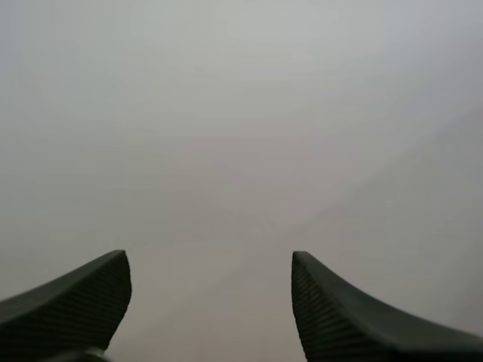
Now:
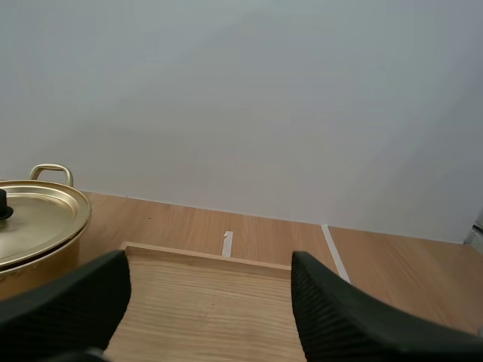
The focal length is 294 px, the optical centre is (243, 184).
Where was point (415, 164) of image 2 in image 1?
out of view
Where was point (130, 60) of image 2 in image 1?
hidden
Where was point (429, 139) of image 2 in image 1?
out of view
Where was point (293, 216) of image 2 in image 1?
out of view
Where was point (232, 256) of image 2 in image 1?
out of view
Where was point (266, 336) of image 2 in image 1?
out of view
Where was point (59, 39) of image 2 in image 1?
hidden
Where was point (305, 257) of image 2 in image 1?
on the gripper
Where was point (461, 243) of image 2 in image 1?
out of view
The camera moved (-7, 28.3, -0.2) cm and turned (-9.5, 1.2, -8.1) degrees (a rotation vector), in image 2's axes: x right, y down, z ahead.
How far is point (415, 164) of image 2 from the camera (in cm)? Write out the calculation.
Same point in image 1: out of view, so can't triangulate
Depth by eye ≈ 46.6 cm
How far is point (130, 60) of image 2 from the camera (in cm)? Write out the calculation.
Same point in image 1: hidden, so can't triangulate
Depth by eye ≈ 41.5 cm
